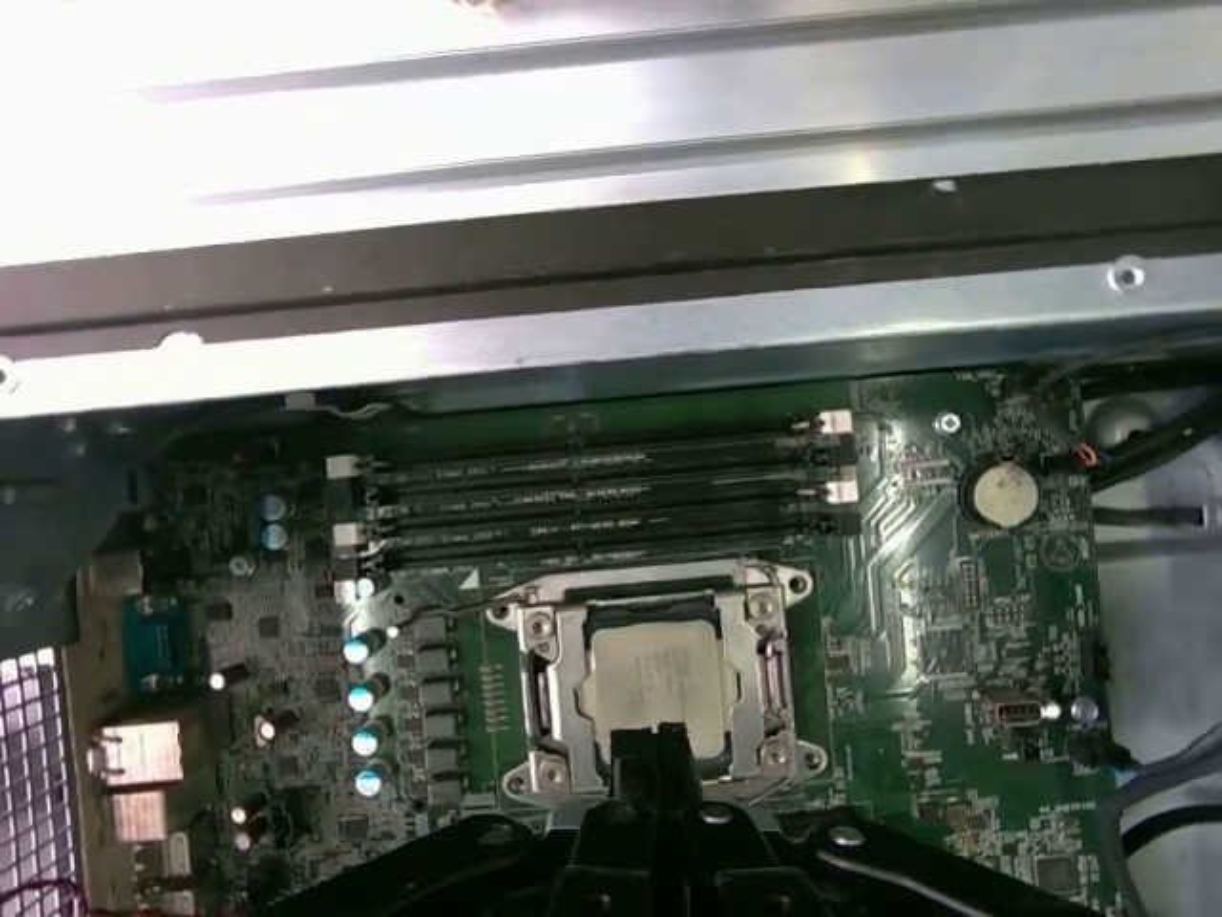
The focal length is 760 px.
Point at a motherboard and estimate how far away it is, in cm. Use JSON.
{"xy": [837, 577], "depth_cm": 23.9}
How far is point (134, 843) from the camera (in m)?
0.225
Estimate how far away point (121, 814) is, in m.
0.213
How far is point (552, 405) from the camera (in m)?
0.241
